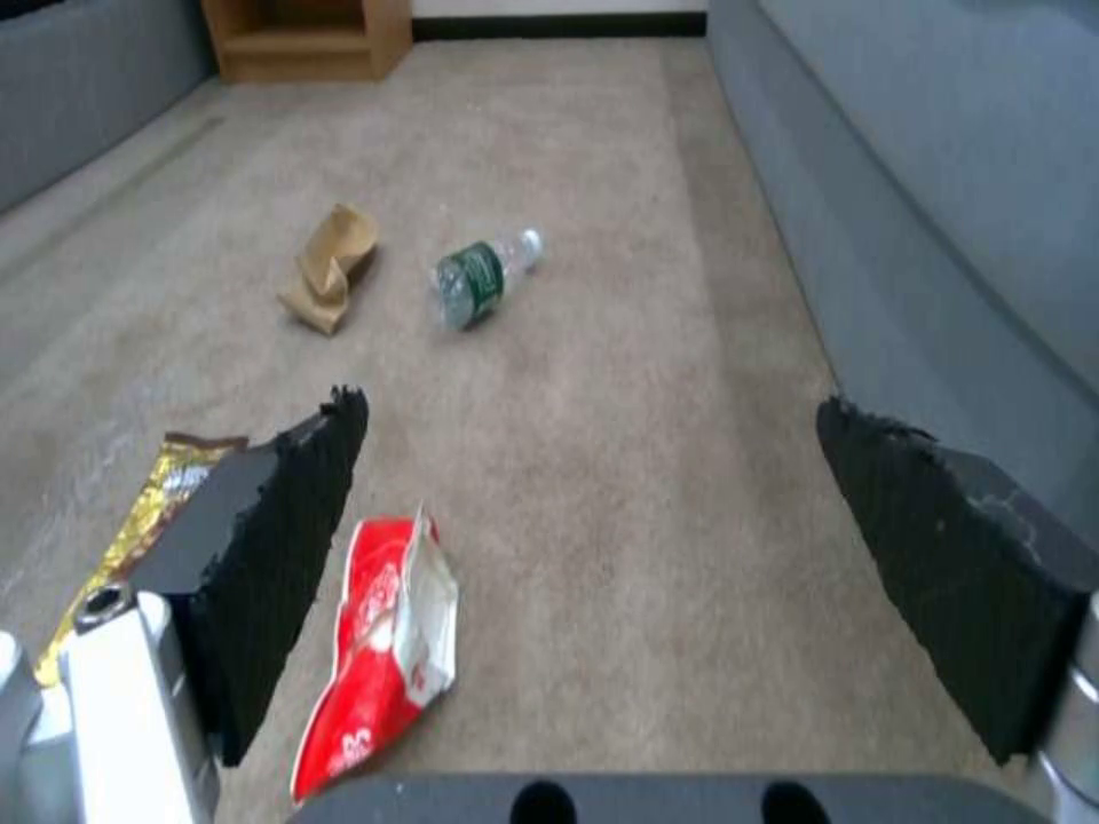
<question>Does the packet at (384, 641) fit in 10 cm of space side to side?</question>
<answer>yes</answer>
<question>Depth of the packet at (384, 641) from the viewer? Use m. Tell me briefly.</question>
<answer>Relative to the camera, the packet at (384, 641) sits at a depth of 0.363 m.</answer>
